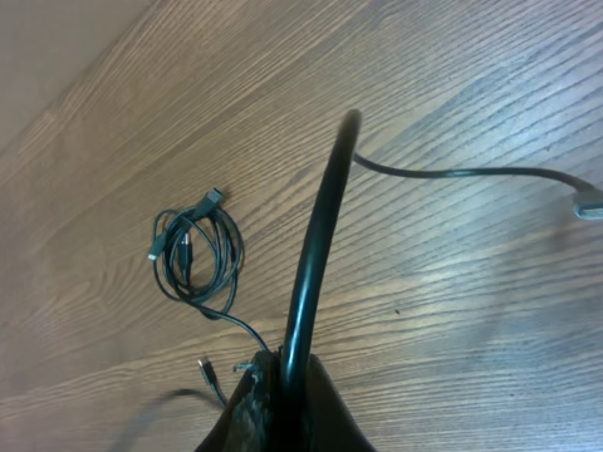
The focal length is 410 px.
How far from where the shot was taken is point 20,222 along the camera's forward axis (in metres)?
0.63

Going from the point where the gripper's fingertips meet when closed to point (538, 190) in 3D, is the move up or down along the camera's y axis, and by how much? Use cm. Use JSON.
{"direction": "up", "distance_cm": 6.0}

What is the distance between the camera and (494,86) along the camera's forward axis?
11.63 inches

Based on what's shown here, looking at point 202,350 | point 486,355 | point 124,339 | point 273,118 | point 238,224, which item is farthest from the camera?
point 124,339

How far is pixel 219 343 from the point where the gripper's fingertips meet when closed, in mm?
372

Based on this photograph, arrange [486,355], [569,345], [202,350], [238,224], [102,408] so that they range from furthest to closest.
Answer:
[102,408], [202,350], [238,224], [486,355], [569,345]

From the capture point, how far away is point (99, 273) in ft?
1.76

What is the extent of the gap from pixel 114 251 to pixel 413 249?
0.38 meters

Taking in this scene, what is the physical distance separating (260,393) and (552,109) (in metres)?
0.30

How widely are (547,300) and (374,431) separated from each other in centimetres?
18.4

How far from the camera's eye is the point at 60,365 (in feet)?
1.97

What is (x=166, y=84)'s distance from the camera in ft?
1.49

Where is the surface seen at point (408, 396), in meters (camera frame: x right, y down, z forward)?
(0.090, 0.143, 0.344)

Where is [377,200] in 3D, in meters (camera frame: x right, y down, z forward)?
(0.064, -0.022, 0.345)

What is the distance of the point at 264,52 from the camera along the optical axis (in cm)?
38.9

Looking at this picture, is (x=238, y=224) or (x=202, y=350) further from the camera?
(x=202, y=350)

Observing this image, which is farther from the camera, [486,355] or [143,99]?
[143,99]

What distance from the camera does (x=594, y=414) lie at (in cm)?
28.1

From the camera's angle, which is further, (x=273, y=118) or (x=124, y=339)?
(x=124, y=339)

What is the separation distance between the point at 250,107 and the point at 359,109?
115 millimetres

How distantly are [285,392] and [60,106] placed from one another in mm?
614

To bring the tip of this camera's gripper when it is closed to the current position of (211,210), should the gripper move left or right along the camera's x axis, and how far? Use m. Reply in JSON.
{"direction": "left", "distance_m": 0.092}

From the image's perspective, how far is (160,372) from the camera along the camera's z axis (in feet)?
1.62

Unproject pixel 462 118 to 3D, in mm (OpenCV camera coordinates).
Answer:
(122, -81, 308)

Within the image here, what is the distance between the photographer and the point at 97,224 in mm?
533

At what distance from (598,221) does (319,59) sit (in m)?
0.25

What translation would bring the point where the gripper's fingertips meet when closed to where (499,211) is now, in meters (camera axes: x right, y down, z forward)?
(0.147, -0.045, 0.205)
